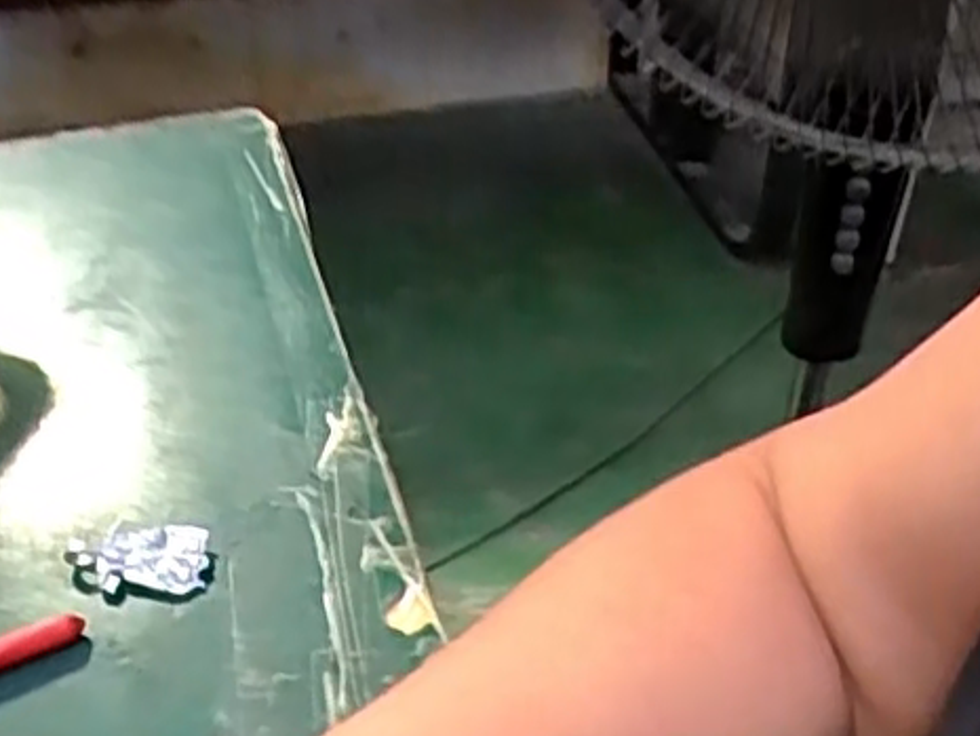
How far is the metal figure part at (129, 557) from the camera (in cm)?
38.0
